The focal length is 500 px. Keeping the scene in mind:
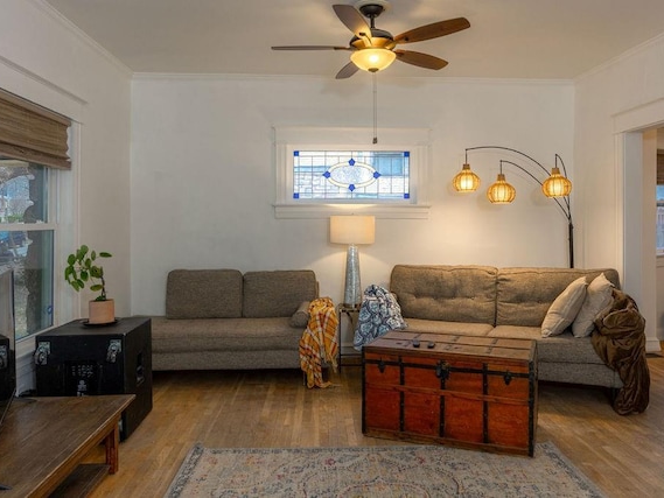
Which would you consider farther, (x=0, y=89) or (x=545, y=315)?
(x=545, y=315)

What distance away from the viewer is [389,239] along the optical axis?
483 cm

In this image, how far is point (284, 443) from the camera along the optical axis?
9.54 ft

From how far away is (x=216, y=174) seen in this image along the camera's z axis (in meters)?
4.76

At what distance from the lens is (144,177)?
15.5ft

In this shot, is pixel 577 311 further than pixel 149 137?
No

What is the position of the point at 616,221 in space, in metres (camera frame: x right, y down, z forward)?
(2.50, -0.25, 4.33)

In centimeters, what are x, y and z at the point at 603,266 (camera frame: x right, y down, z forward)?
(249, 16, 451)

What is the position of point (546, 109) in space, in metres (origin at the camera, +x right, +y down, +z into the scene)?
(2.12, -1.38, 4.88)

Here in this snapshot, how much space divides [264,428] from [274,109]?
2.96 meters

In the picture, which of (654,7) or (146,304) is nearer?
(654,7)

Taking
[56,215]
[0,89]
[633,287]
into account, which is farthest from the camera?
[633,287]

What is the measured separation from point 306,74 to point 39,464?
151 inches

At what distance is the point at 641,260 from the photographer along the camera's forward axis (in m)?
4.31

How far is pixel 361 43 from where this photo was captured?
3041mm

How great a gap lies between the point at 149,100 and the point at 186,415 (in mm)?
2957

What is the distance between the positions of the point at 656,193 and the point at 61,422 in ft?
19.1

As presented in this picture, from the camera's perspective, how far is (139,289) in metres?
4.72

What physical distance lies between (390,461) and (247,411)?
3.89ft

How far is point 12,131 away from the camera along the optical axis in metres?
2.93

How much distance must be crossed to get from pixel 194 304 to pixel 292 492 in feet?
7.82

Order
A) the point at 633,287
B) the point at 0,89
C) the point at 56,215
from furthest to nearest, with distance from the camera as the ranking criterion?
the point at 633,287
the point at 56,215
the point at 0,89

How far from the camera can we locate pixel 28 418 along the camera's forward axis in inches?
89.1
